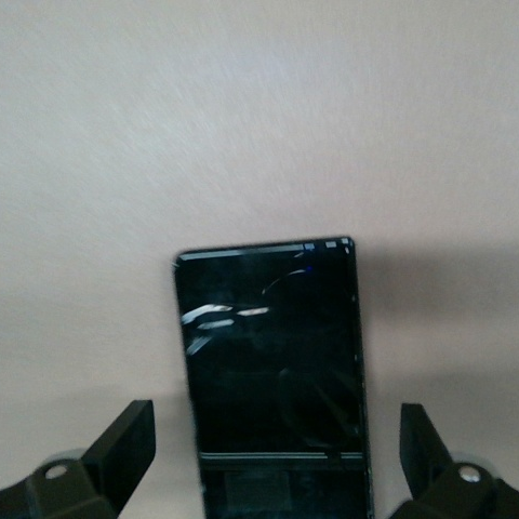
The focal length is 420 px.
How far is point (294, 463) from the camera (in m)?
0.17
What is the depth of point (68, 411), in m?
0.18
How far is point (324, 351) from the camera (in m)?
0.17
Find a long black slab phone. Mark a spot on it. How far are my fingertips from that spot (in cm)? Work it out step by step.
Where the fingertips would meet: pixel (281, 413), depth ≈ 16.4 cm
Long black slab phone: pixel (275, 378), depth ≈ 17.1 cm
Forward = object depth − fingertip depth = 17.1 − 16.4 = 0.7 cm
Right of the fingertips ≈ -0.3 cm
Down from the fingertips ≈ -1.2 cm
Straight-line distance = √(forward² + right² + down²) = √(0.7² + (-0.3)² + (-1.2)²) = 1.4 cm
